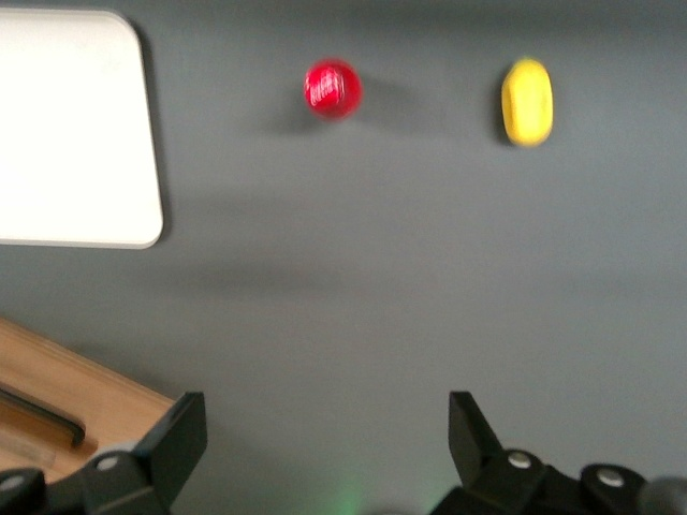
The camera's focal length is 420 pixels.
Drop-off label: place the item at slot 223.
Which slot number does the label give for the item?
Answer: Slot 223
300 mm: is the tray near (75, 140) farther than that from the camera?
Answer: Yes.
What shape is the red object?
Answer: The red object is round, like a ball.
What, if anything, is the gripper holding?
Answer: The gripper isn't holding anything.
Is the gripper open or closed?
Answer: The gripper is open.
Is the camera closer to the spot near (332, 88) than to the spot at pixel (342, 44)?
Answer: Yes.
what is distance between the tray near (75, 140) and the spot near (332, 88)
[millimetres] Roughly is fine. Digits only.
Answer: 340
